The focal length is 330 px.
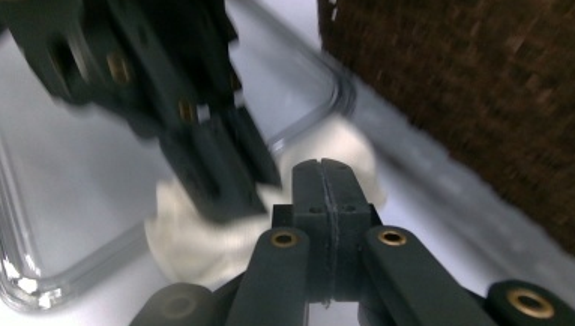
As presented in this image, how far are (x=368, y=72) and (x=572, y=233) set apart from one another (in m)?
0.117

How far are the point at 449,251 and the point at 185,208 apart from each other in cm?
11.1

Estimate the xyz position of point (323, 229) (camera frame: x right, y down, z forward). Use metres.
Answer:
(0.007, 0.013, 0.063)

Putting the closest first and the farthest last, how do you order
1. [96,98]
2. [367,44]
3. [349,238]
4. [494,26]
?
1. [349,238]
2. [96,98]
3. [494,26]
4. [367,44]

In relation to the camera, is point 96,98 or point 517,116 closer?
point 96,98

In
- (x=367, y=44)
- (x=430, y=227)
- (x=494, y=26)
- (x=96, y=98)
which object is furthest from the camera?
(x=367, y=44)

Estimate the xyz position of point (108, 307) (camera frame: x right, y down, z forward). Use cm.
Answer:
(-7.7, 6.2, 14.0)

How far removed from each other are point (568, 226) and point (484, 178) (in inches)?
1.39

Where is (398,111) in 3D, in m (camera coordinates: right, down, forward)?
(0.061, -0.028, 0.177)

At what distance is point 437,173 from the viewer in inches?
6.27

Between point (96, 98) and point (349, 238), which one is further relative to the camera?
point (96, 98)

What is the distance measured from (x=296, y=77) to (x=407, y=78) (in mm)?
68

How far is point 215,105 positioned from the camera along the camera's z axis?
0.404 ft

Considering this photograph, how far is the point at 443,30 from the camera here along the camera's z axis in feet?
0.426

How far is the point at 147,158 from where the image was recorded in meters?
0.178

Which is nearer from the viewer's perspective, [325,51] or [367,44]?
[367,44]

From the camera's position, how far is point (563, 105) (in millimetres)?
105

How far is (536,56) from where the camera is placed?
10.3 centimetres

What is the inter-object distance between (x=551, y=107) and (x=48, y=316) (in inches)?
8.38

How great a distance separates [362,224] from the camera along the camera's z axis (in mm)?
64

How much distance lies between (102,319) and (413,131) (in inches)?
6.74

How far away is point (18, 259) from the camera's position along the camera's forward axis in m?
0.155

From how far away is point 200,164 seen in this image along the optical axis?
10.3 centimetres
